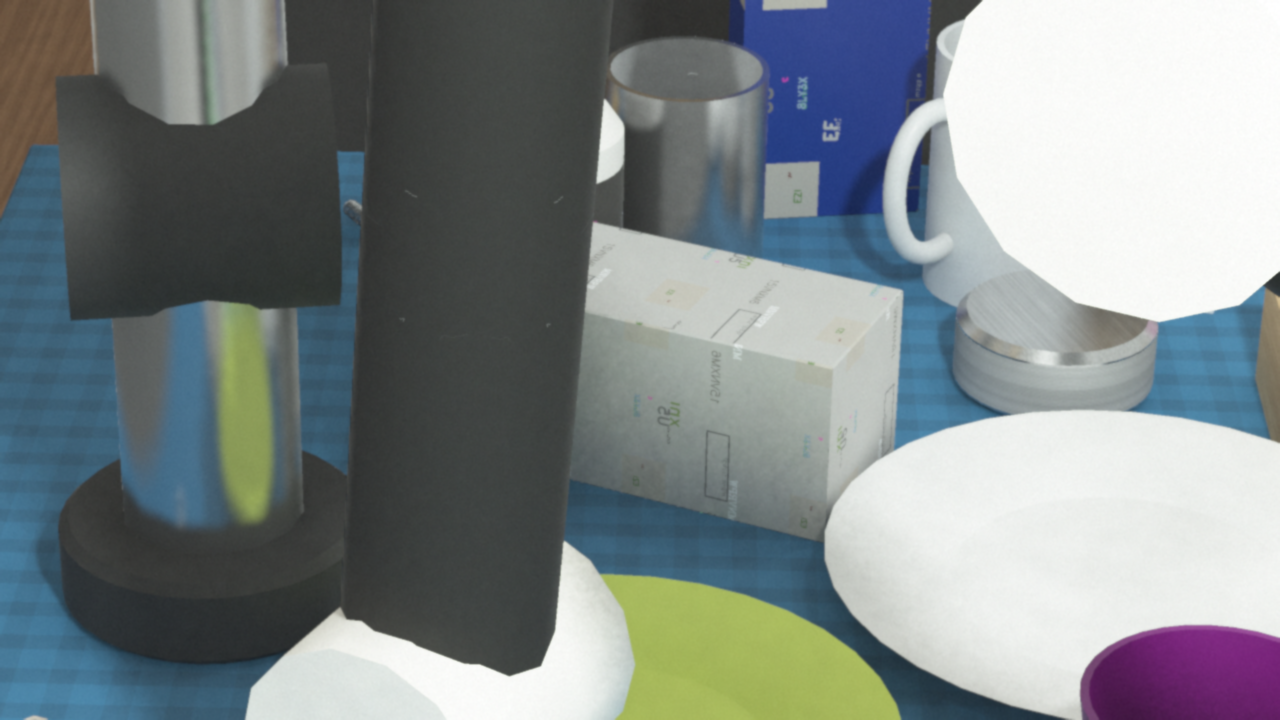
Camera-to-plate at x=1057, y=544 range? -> 1.36 metres.
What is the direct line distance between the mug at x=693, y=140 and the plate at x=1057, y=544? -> 0.25 metres.
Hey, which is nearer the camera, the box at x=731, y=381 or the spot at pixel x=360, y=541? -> The spot at pixel x=360, y=541.
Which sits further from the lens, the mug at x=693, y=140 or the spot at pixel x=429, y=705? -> The mug at x=693, y=140.
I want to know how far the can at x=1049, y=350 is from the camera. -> 1.44 metres.
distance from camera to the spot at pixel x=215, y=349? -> 1.24 metres.
